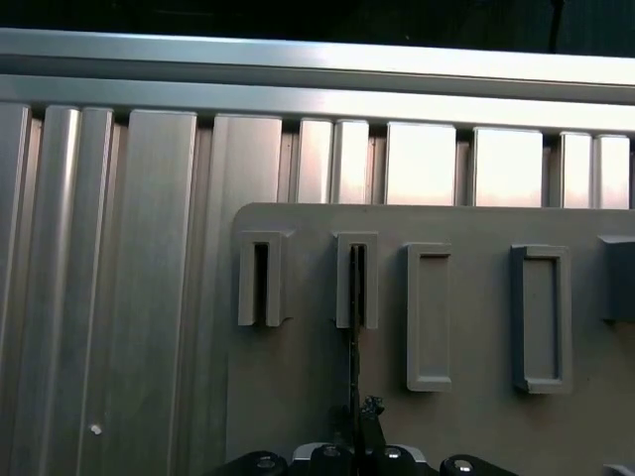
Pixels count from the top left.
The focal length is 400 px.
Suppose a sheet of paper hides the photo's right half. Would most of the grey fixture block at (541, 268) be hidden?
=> Yes.
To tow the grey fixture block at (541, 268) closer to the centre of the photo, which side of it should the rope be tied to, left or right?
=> Left.
